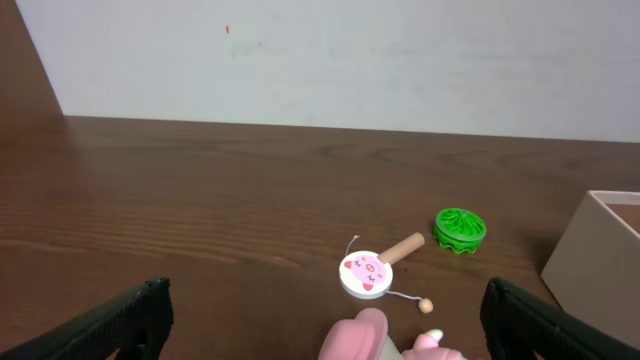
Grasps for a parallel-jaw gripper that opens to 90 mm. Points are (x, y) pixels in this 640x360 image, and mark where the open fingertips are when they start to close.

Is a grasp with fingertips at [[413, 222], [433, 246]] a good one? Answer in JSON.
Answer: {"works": false, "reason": "misses"}

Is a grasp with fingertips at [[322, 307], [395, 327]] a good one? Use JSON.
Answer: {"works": false, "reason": "misses"}

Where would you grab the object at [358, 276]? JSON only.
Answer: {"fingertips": [[373, 246], [411, 288]]}

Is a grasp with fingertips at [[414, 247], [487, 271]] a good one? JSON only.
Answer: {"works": false, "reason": "misses"}

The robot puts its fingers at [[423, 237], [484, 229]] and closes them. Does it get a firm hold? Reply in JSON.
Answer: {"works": true}

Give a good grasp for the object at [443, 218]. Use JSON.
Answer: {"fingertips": [[424, 225], [491, 247]]}

